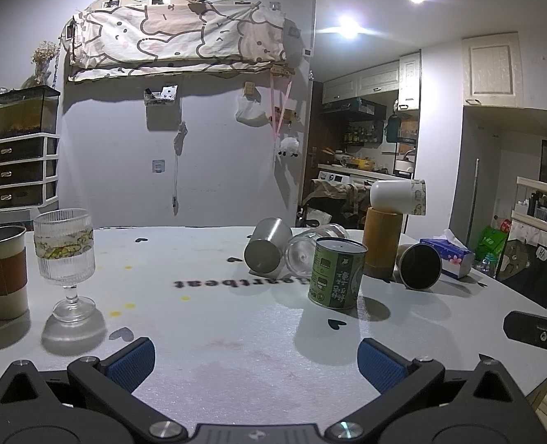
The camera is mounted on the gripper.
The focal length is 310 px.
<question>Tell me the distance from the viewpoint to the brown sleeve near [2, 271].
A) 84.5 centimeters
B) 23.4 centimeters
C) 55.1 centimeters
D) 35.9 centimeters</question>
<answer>B)</answer>
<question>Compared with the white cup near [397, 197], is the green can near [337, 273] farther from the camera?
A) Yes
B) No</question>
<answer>B)</answer>
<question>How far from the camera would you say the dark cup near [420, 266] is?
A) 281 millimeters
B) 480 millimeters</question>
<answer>B)</answer>
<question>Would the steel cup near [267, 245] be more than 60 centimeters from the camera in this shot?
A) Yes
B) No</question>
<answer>B)</answer>
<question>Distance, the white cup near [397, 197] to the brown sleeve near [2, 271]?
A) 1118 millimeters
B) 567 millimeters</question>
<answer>B)</answer>
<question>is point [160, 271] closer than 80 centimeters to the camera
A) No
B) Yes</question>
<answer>B)</answer>
